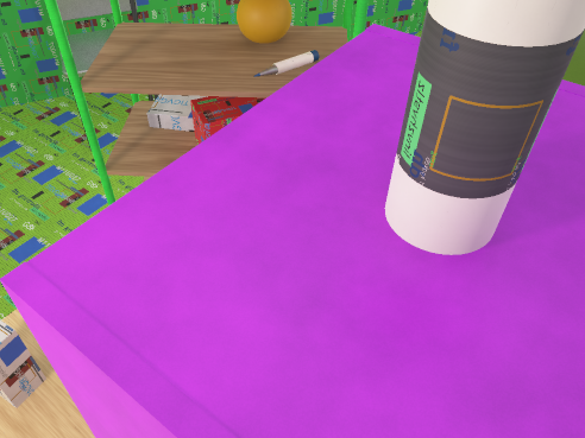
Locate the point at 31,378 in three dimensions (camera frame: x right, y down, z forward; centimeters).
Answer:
(-42.9, 26.2, 81.7)

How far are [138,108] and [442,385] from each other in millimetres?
812

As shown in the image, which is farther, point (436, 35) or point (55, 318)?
point (55, 318)

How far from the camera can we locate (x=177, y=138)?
847mm

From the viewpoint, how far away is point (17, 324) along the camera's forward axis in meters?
0.927

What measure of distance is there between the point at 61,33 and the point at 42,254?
46.0 centimetres

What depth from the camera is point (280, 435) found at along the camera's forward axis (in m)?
0.203

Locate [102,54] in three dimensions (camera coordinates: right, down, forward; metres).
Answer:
(-0.281, -0.245, 0.746)

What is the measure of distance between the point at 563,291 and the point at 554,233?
0.041 meters

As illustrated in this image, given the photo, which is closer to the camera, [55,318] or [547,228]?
[55,318]

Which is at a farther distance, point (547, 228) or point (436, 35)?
point (547, 228)

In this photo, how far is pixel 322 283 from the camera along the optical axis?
0.258 metres

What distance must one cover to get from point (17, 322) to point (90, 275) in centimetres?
80.7

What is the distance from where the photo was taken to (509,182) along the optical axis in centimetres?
24.6

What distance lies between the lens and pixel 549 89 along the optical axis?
212mm

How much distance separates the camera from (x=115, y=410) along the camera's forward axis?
256 mm

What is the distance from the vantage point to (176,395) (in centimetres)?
21.3
